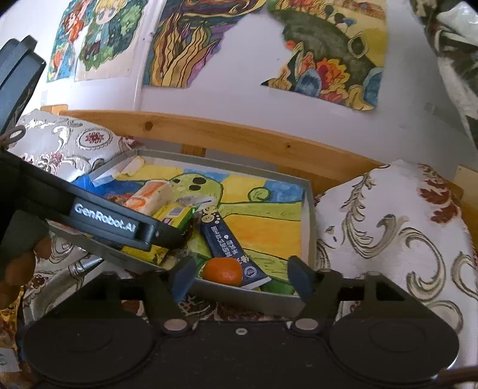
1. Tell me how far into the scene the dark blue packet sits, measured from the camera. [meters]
~0.247 m
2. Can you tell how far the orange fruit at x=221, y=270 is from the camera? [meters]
~0.183 m
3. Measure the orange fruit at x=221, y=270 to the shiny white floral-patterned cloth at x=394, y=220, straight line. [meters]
~0.182 m
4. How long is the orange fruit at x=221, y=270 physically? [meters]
~0.033 m
